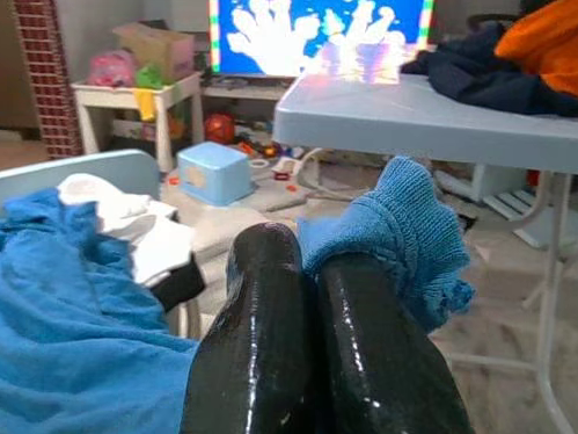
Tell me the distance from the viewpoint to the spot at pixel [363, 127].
55.6 cm
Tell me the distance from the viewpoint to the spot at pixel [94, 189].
60.3 cm
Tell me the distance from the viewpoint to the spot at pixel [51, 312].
37.5 cm
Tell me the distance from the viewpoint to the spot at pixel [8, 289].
39.2 cm
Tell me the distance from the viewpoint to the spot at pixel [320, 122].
56.3 cm
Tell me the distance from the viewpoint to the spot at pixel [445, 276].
9.6 cm
